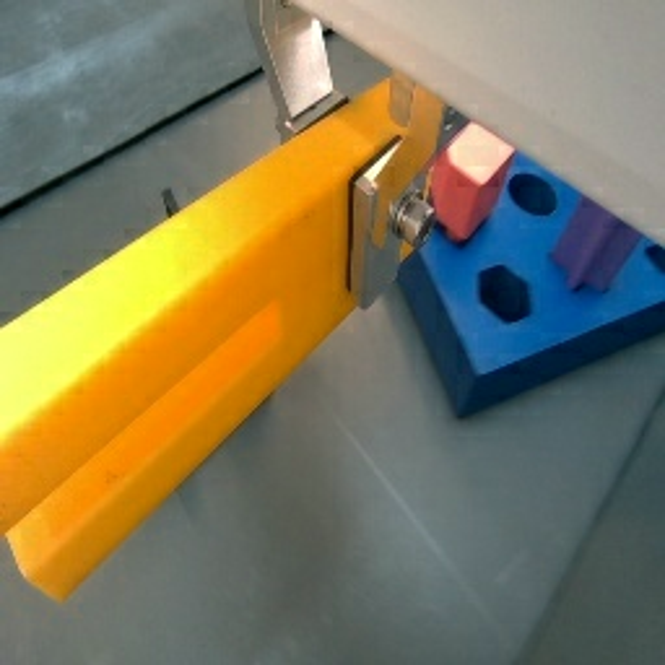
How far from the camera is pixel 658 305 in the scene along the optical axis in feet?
1.01

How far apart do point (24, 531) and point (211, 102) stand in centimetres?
46.7

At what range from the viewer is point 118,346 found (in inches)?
3.36

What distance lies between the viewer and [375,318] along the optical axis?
35.2 centimetres

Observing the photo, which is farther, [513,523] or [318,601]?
[513,523]

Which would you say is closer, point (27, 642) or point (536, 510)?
point (27, 642)

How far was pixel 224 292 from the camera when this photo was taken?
100 mm

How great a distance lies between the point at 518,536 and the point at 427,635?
0.08 meters

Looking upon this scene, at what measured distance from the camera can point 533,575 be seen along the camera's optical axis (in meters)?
0.26

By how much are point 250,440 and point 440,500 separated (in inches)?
5.51

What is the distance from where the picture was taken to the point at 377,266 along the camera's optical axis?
138 millimetres

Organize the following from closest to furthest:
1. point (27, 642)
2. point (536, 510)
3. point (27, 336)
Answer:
1. point (27, 336)
2. point (27, 642)
3. point (536, 510)

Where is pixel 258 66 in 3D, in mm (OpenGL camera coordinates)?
(-84, 253, -509)

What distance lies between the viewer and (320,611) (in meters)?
0.25

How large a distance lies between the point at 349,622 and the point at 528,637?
0.364 ft

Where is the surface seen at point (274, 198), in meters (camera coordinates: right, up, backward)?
(-0.014, 0.027, -0.109)

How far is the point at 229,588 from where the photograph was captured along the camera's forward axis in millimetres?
256

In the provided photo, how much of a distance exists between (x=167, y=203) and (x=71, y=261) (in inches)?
5.27

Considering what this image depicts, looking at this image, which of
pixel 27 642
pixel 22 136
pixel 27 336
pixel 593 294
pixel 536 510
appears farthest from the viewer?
pixel 22 136

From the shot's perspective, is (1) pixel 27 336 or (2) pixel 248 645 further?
(2) pixel 248 645

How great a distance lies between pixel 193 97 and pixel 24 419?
46.1 cm

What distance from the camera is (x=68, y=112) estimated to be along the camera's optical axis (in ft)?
1.35

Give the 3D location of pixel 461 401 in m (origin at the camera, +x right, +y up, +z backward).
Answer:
(0.101, -0.038, -0.301)
